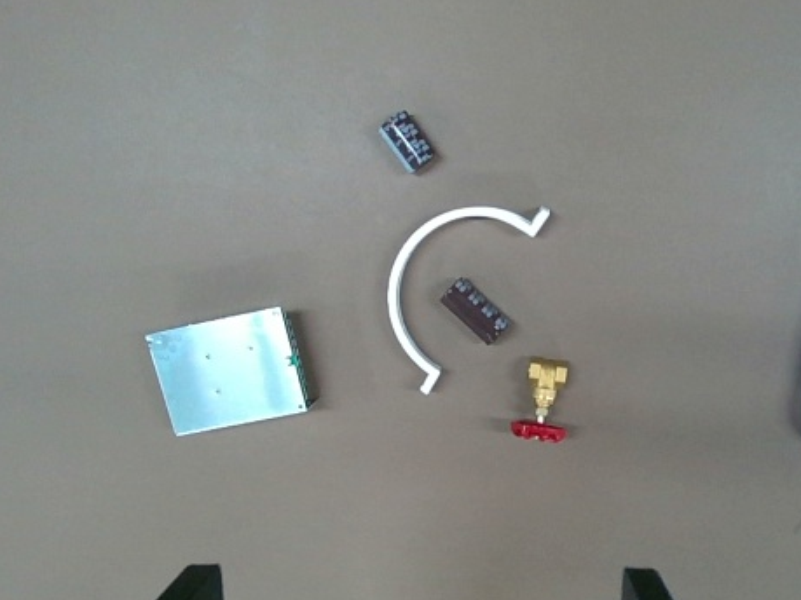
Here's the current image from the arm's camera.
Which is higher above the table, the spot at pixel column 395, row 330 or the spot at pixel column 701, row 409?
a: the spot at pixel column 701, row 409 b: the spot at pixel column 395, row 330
b: the spot at pixel column 395, row 330
